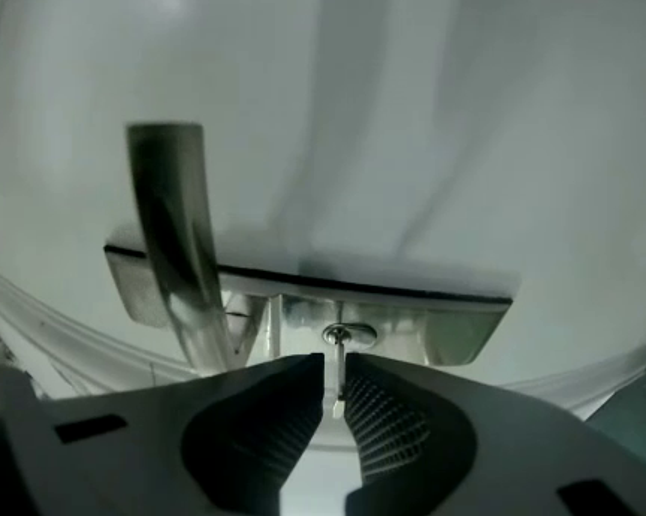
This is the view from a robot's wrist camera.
the handle at (x=172, y=223) depth estimate (cm)	7.7
less depth (the door at (x=455, y=97) vs the lock at (x=349, y=334))	door
the lock at (x=349, y=334) distance from the door at (x=455, y=97) (cm)	16.0
Euclidean distance the spot at (x=319, y=144) to the handle at (x=172, y=223) (cm)	7.8
camera depth of the spot at (x=479, y=59) (cm)	7.8
the spot at (x=308, y=244) distance from lens (cm)	13.7
